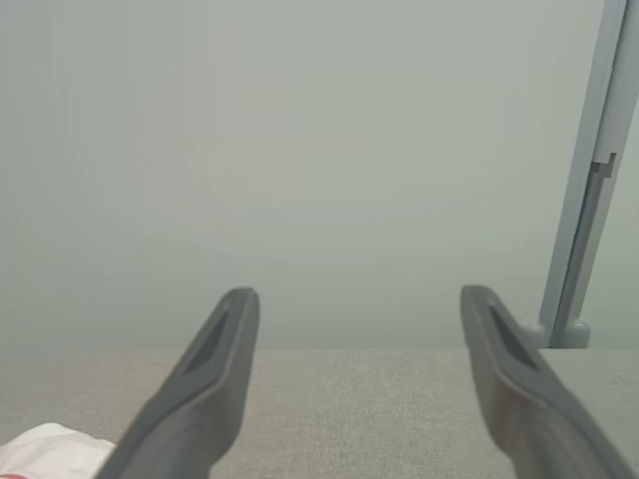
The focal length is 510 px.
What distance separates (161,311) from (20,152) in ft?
0.853

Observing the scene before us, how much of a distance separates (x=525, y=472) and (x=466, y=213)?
0.643 meters

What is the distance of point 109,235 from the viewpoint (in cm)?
68.6

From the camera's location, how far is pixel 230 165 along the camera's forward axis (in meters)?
0.660

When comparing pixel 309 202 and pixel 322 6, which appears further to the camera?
pixel 309 202

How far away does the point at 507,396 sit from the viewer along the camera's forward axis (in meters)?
0.076

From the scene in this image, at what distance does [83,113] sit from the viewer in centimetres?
63.5

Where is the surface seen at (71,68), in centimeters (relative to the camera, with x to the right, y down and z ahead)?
(-28.3, -19.6, 61.7)

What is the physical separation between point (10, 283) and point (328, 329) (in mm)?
429

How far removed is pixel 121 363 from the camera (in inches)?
17.64

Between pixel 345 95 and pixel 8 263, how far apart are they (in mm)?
487

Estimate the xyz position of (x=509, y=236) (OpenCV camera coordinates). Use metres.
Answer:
(0.270, -0.004, 0.700)

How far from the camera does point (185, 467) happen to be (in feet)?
0.234

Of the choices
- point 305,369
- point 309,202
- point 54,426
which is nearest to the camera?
point 54,426

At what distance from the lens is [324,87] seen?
0.631 meters

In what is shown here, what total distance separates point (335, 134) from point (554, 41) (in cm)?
29.6

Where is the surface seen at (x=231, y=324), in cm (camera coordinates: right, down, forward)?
(-1.6, 1.6, 9.4)

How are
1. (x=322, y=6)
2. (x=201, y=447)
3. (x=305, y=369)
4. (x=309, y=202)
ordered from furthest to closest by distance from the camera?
(x=309, y=202)
(x=322, y=6)
(x=305, y=369)
(x=201, y=447)

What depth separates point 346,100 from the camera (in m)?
0.637

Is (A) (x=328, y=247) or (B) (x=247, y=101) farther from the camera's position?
(A) (x=328, y=247)

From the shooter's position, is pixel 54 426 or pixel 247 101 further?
pixel 247 101

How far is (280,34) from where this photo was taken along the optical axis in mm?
611

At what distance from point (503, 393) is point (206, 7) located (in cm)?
61.7
